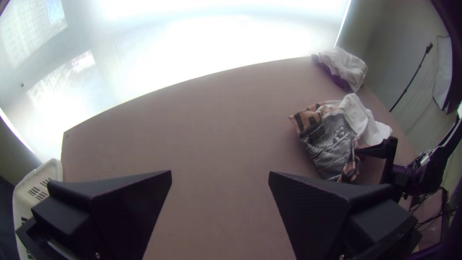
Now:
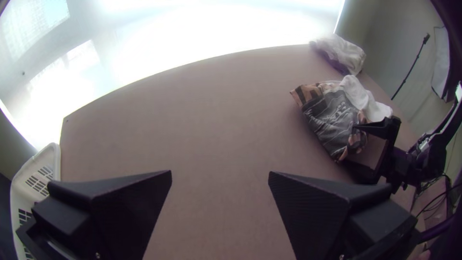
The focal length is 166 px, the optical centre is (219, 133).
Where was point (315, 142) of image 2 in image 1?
[312, 168]
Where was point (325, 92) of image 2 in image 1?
[324, 116]
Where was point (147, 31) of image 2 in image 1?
[147, 43]
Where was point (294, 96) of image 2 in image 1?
[293, 122]
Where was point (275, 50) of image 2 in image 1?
[277, 65]
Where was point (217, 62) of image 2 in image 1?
[217, 79]
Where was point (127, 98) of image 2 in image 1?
[127, 116]
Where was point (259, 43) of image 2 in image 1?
[260, 54]
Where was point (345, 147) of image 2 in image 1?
[339, 175]
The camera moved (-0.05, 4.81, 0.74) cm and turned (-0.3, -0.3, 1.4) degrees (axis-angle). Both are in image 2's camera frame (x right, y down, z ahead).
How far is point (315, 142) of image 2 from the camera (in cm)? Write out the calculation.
Same point in image 1: (312, 168)
Lens distortion: too large to triangulate
Depth by eye ≈ 30.8 cm
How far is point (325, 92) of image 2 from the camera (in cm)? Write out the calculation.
Same point in image 1: (324, 116)
Lens distortion: too large to triangulate
Depth by eye ≈ 32.0 cm
